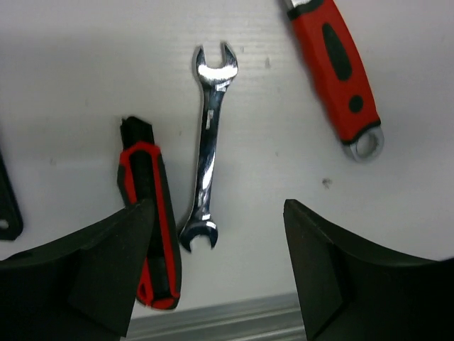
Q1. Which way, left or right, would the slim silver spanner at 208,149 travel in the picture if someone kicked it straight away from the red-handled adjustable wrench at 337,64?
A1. left

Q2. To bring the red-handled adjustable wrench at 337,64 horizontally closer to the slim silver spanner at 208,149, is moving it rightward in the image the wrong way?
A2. yes

